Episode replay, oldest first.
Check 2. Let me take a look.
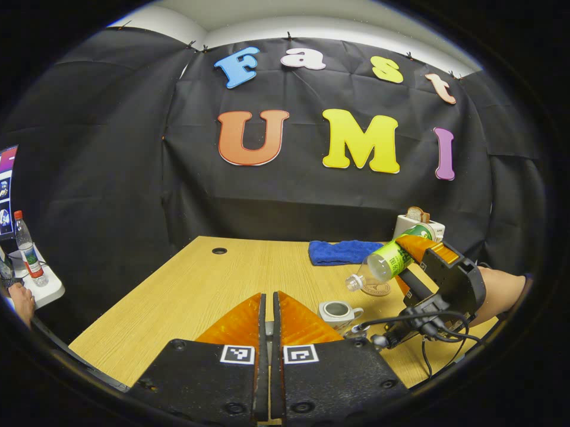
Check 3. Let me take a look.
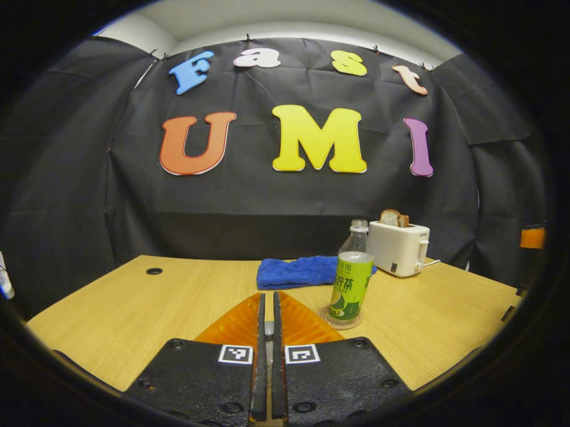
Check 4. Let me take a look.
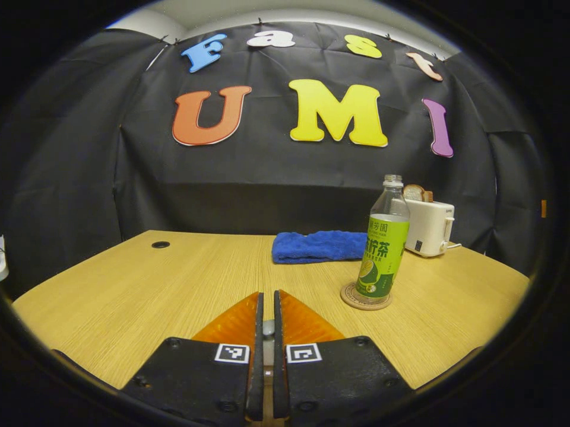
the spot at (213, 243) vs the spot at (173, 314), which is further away The spot at (213, 243).
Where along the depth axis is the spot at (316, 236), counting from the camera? Approx. 0.459 metres.
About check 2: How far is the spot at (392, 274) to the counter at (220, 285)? Approx. 0.359 metres.
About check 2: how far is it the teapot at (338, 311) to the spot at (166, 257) Approx. 0.786 metres.
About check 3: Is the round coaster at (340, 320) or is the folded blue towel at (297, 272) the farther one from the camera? The folded blue towel.
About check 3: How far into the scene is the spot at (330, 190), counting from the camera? Approx. 0.612 metres.
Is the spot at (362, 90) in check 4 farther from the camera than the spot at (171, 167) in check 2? No.
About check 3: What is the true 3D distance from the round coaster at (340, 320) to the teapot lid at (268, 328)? Approx. 0.257 metres.
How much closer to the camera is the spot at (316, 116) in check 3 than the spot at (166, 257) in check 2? 0.116 metres.
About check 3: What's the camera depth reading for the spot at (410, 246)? Approx. 0.409 metres.
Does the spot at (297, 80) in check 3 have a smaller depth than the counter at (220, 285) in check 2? No.
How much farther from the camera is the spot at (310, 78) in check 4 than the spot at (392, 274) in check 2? 0.294 metres.
